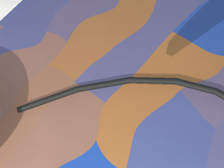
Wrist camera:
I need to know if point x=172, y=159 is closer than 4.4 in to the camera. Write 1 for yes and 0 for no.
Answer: 0
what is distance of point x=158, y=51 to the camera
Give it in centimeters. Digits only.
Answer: 28.7
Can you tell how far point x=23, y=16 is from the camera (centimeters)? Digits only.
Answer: 34.3
